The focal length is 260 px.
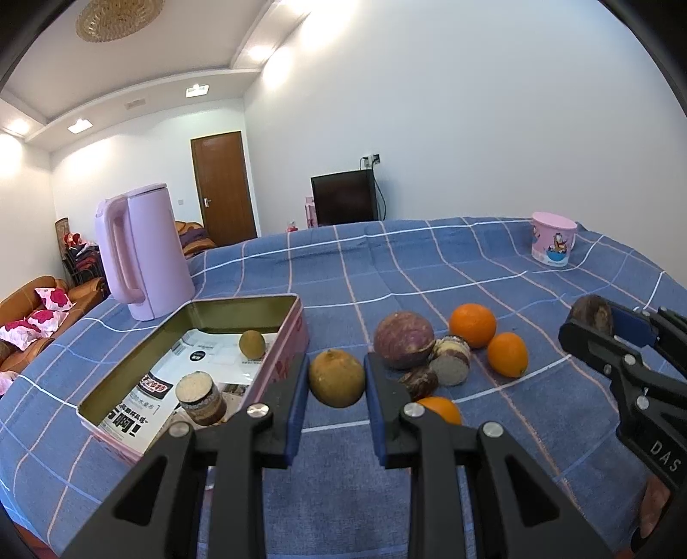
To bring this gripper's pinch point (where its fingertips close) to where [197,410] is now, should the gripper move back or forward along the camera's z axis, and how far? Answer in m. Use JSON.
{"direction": "forward", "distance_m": 0.027}

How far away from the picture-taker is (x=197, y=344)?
0.272 meters

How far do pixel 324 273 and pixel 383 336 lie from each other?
245mm

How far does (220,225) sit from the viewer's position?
392.7 cm

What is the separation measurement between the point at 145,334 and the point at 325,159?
2.218 meters

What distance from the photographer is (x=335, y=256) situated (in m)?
0.453

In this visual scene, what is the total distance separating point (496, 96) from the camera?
2.576ft

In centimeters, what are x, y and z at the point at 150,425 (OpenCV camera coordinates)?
(-15.5, 11.0, 15.9)

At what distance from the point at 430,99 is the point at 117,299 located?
158.5 centimetres

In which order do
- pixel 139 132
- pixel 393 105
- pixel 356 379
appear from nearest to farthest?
pixel 356 379
pixel 393 105
pixel 139 132

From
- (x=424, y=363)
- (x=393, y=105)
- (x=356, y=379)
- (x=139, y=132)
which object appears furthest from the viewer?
(x=139, y=132)

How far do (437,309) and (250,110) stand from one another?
4379 mm

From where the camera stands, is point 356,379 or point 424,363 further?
point 424,363

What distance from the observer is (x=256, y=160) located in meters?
3.565

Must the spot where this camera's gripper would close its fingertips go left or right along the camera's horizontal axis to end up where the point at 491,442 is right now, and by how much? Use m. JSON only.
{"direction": "right", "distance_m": 0.046}

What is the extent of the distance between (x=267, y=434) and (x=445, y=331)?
22.2 centimetres

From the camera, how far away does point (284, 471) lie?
0.133 metres

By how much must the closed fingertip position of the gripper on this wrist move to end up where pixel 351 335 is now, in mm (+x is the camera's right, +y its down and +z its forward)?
(15, 7, 134)

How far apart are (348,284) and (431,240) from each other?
0.191 m

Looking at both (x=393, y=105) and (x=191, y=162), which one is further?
(x=191, y=162)

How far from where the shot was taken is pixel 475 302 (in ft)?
0.960

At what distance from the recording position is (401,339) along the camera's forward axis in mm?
191

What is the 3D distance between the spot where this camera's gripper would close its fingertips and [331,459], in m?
0.068

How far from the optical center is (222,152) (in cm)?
357.9

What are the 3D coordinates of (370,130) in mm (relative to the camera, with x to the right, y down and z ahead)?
(239, -1139, 1569)

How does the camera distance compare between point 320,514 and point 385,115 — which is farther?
point 385,115

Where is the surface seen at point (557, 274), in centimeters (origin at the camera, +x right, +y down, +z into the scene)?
(37.7, -3.2, 32.7)
